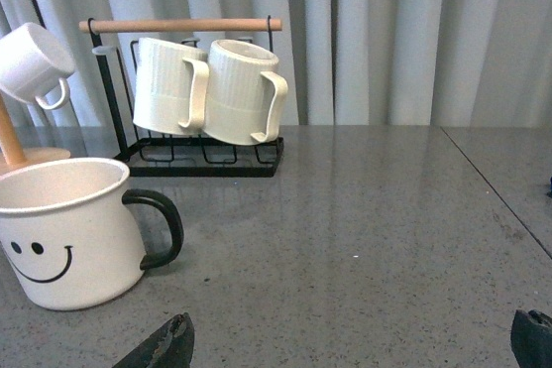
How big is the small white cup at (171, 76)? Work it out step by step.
Real span ≈ 9.7 cm
Edges: (167, 132), (174, 43)
Span in the image = √((174 - 167)² + (132 - 43)²) = 89 px
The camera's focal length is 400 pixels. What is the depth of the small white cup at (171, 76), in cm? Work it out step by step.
Distance = focal length × real span / span in the image = 400 × 9.7 / 89 = 43.6 cm
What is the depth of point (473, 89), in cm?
68.7
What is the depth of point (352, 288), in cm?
30.5
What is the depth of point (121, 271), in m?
0.29
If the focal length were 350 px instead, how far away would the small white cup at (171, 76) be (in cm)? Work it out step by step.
Distance = focal length × real span / span in the image = 350 × 9.7 / 89 = 38.1 cm
